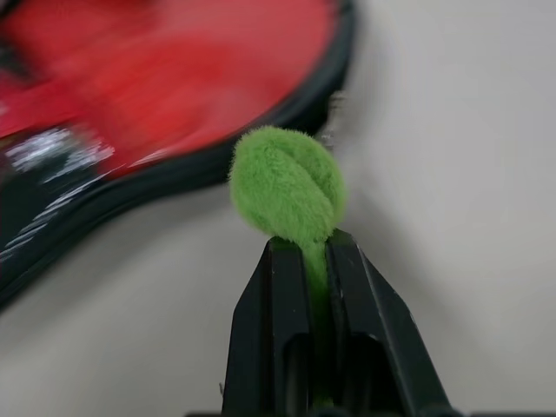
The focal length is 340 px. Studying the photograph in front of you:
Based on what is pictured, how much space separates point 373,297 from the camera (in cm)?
6.5

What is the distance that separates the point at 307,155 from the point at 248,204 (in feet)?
0.070

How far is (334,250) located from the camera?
0.246 ft

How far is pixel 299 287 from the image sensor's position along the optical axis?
0.219ft

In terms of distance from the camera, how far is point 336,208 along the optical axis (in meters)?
0.089

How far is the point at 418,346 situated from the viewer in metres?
0.060

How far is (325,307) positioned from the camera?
0.071 m

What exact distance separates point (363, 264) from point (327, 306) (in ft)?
0.038

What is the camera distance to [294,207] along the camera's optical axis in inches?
3.25

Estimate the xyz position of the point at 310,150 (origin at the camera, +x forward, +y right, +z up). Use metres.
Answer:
(0.094, 0.010, 0.016)

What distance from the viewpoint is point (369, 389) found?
0.205ft

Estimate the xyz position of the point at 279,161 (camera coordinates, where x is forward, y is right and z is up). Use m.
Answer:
(0.087, 0.001, 0.012)

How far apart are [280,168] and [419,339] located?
0.159ft

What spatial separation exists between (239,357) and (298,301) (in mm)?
14

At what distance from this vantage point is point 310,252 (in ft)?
0.258

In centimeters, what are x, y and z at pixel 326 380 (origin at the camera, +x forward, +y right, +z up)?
(6.8, 1.0, -3.5)
